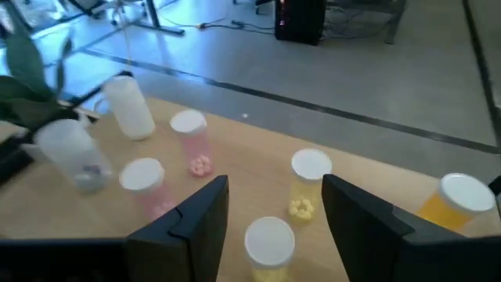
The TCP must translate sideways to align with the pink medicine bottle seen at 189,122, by 6 cm left.
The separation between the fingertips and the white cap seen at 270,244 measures 4 cm.
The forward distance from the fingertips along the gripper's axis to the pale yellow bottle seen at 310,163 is 5 cm.
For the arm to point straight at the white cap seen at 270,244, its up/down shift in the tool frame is 4 cm down.
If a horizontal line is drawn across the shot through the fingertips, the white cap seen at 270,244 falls below it.
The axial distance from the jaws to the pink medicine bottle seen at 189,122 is 9 cm.
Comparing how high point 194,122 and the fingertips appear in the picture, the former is higher.
